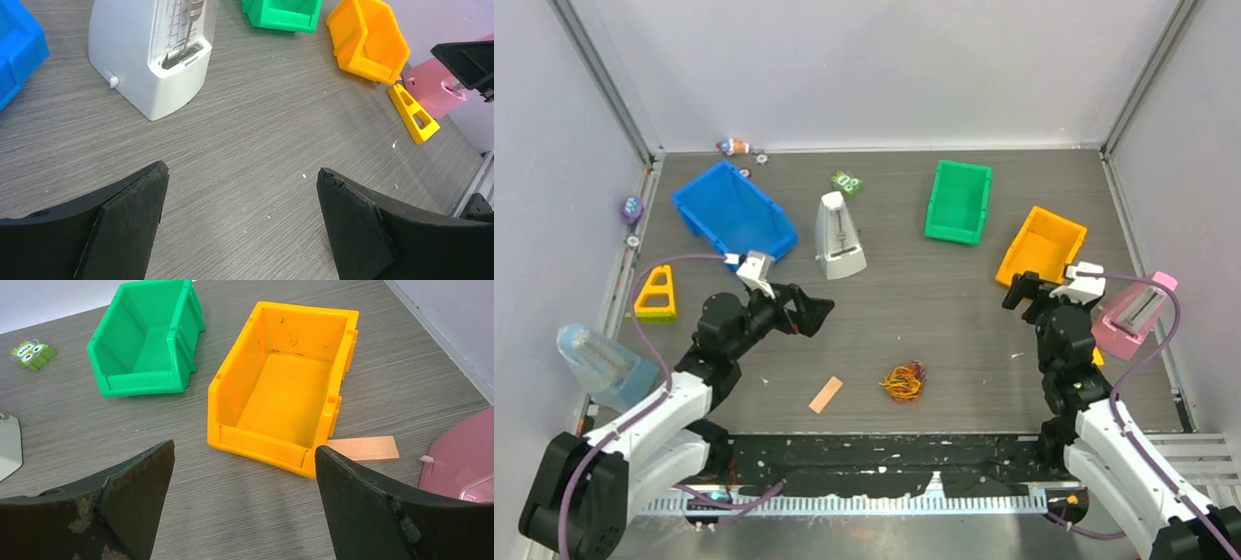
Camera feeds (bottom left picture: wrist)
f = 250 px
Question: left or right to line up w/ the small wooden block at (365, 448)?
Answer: right

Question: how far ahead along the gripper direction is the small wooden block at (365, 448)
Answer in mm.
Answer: 62 mm

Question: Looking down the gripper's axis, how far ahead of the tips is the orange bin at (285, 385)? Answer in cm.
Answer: 16.4 cm

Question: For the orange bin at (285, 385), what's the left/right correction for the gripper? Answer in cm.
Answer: right 5.1 cm

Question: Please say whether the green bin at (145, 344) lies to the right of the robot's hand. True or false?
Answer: false

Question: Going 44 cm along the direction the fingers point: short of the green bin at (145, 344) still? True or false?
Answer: false

